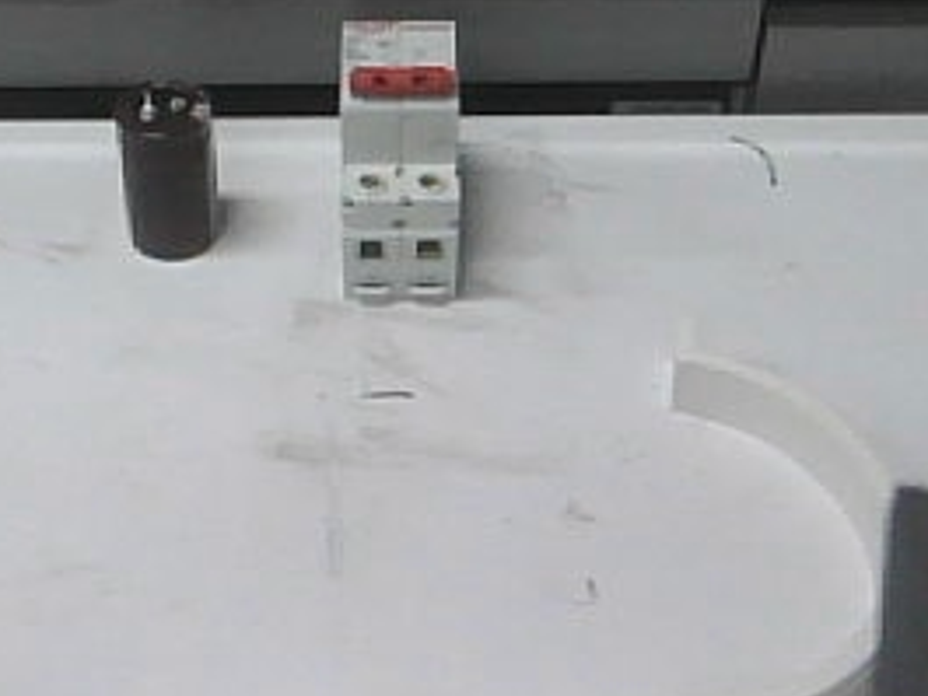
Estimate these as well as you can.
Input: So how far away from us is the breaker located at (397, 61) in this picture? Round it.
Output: about 20 inches
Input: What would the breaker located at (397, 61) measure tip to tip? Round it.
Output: about 3 inches
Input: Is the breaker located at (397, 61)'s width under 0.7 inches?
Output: no
